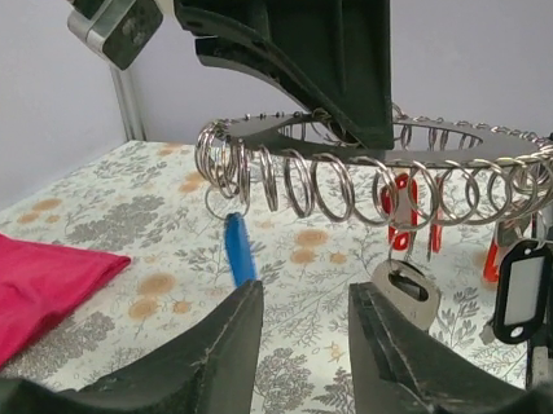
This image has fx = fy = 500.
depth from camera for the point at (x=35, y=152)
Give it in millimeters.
831 millimeters

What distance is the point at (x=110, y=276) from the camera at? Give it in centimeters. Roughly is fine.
56 centimeters

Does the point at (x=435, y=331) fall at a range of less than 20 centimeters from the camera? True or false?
False

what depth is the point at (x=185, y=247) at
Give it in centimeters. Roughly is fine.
60 centimeters

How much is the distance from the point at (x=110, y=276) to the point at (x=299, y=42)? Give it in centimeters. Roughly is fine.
40 centimeters

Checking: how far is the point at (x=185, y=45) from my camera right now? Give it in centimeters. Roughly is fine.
90 centimeters

